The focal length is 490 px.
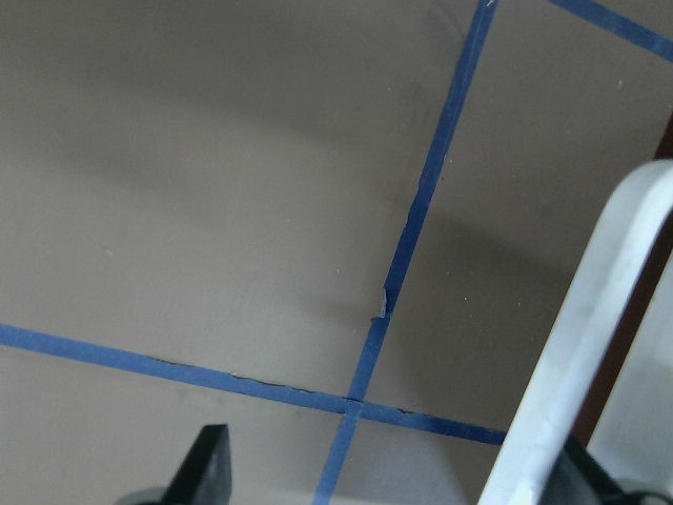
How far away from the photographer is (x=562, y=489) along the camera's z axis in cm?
12.3

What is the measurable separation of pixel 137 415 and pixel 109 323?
0.051 metres

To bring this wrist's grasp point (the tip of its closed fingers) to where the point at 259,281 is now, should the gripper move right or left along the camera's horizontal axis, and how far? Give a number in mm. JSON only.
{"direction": "left", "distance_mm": 54}

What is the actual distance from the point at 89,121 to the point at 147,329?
10.3 cm

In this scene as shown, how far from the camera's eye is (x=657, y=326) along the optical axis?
0.570 feet

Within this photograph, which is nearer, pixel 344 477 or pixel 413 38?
pixel 413 38

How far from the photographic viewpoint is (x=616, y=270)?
13.5cm

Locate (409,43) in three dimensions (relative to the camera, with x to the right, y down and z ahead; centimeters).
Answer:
(3.4, -10.3, 24.3)

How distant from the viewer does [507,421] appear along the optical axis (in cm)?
30.0

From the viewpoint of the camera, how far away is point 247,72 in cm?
23.1

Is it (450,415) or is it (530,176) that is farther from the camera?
(450,415)

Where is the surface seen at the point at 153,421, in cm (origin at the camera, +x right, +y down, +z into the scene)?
(-9.9, 9.0, 25.5)

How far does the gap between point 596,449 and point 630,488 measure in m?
0.016

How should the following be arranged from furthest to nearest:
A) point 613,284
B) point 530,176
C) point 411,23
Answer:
point 530,176
point 411,23
point 613,284

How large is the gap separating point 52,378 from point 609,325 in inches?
9.70

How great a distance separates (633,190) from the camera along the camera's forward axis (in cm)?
14.0

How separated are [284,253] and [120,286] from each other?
82 millimetres

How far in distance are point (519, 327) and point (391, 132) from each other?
139 millimetres

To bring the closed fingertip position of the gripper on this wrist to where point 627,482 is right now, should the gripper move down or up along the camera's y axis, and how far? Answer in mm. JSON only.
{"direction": "down", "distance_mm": 23}

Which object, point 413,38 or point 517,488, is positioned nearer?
point 517,488

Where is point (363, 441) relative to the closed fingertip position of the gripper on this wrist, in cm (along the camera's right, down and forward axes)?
(0.1, 5.1, 12.3)

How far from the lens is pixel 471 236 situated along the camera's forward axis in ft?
0.888

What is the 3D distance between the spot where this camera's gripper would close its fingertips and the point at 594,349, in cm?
7.2

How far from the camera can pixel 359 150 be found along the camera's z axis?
24.9 cm

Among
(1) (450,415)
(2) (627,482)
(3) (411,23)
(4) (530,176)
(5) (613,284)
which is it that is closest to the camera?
(5) (613,284)

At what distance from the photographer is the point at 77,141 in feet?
0.730

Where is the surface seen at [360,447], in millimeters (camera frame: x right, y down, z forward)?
(10, 115, 283)
